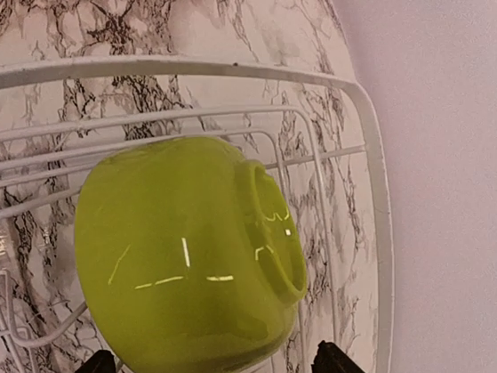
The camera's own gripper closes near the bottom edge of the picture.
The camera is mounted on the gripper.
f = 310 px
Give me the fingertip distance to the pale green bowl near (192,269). The fingertips are 4 cm from the pale green bowl near (192,269).
